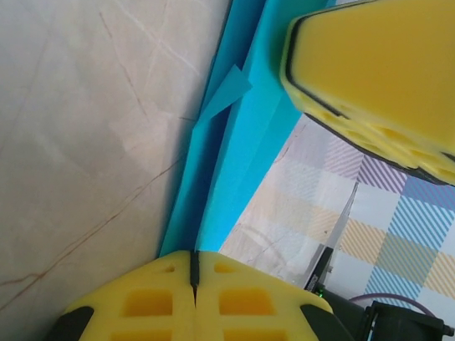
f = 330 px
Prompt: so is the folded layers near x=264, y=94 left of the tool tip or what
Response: nope

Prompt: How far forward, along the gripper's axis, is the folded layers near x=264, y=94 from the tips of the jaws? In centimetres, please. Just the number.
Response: 1.9

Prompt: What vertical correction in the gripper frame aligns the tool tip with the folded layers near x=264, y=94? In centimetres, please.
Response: 4.5 up

